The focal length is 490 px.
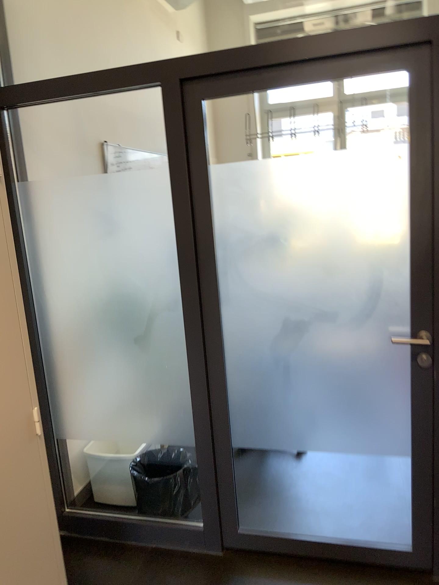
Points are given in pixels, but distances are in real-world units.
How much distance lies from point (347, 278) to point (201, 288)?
59cm

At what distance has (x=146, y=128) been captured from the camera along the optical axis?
345cm

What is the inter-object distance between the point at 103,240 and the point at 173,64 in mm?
778

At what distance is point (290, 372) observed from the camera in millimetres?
2057

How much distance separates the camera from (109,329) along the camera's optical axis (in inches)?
87.6

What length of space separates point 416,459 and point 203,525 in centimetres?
101

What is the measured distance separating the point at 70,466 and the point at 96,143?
6.11 feet

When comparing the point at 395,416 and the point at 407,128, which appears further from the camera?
the point at 395,416

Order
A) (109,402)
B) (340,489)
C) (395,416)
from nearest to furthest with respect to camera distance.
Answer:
(395,416) → (109,402) → (340,489)

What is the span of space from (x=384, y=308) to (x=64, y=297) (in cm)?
141

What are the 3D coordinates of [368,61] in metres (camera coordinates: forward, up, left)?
(1.72, 0.79, -0.53)

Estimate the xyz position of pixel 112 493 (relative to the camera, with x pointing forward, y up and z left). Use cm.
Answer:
(258, -110, 56)

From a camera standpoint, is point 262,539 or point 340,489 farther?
point 340,489

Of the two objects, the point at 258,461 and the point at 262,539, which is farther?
the point at 258,461

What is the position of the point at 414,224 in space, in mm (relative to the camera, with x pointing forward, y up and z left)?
(1771, 226, -709)

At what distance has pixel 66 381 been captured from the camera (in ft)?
7.73

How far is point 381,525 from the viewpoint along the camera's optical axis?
2.29m

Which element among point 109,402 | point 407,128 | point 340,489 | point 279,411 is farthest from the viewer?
point 340,489

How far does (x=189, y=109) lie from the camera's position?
75.6 inches

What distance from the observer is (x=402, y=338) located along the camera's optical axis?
1.85 meters

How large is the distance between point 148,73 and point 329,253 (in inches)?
39.2

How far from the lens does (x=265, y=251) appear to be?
1983mm

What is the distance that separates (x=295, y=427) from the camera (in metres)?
2.09
